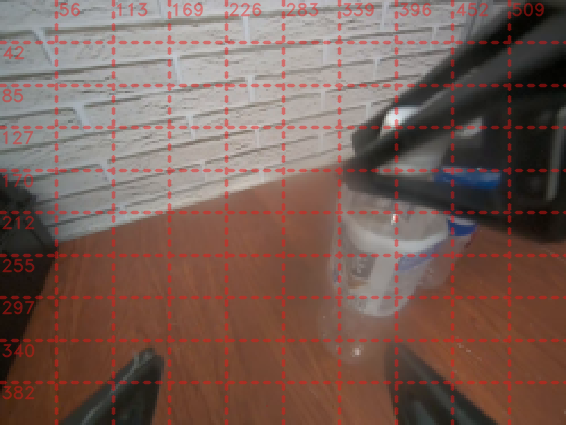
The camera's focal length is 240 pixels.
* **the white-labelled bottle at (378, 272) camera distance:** 14.9 cm
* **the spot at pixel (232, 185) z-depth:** 60.0 cm
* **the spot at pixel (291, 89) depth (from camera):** 54.5 cm
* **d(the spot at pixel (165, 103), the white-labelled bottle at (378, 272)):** 47.8 cm
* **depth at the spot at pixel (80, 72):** 38.1 cm
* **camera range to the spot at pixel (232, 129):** 53.3 cm
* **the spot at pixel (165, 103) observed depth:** 45.5 cm
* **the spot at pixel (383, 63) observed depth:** 60.8 cm
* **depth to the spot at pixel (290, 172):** 65.1 cm
